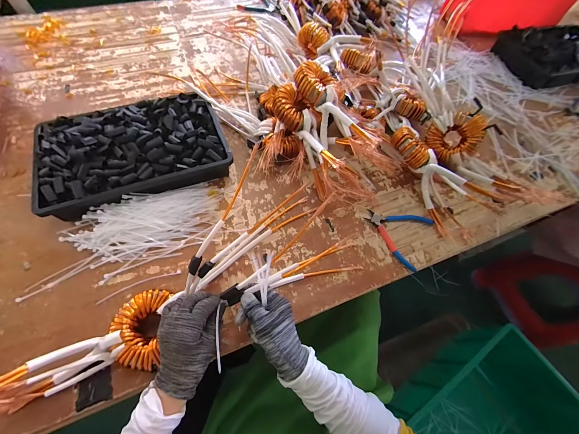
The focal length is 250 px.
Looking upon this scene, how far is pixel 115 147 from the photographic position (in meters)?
0.496

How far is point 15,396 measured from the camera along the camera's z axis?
1.147 feet

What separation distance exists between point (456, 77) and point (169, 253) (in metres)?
0.957

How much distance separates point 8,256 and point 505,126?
3.952 feet

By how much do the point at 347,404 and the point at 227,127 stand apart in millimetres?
630

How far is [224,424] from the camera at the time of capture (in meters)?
0.479

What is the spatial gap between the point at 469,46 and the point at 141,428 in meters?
1.332

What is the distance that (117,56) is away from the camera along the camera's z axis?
758mm

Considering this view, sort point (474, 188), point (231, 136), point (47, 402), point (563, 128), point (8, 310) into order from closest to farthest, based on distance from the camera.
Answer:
point (47, 402) → point (8, 310) → point (474, 188) → point (231, 136) → point (563, 128)

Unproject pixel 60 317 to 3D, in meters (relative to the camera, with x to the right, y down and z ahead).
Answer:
(-0.388, 0.170, 0.424)

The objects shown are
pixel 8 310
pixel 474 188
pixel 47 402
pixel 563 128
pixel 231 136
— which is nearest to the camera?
pixel 47 402

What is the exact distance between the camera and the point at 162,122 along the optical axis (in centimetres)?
55.2

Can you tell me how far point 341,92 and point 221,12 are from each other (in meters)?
0.685

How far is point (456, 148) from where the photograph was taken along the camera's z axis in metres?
0.591

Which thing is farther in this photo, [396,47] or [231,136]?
[396,47]

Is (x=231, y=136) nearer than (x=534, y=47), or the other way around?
(x=231, y=136)

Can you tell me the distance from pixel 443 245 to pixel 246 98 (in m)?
0.617

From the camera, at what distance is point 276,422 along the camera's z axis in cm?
44.4

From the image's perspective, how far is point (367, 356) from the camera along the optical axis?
577 millimetres

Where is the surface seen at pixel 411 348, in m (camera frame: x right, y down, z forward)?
(0.480, 0.514, 0.983)

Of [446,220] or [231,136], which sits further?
[231,136]

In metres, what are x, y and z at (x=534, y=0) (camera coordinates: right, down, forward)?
(0.792, -0.701, 0.812)

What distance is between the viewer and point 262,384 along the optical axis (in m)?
0.527
